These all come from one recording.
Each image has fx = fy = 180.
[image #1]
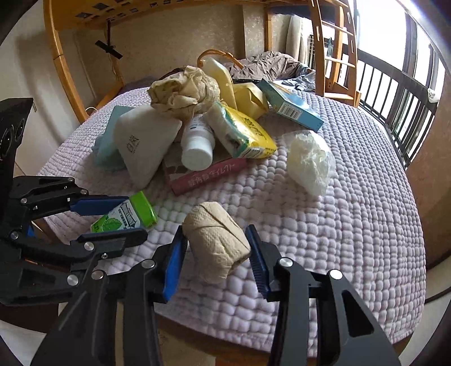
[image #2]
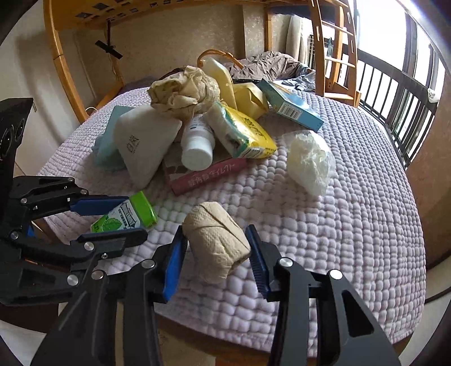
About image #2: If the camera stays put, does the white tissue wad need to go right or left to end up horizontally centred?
left
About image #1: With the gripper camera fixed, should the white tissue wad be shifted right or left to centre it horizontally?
left
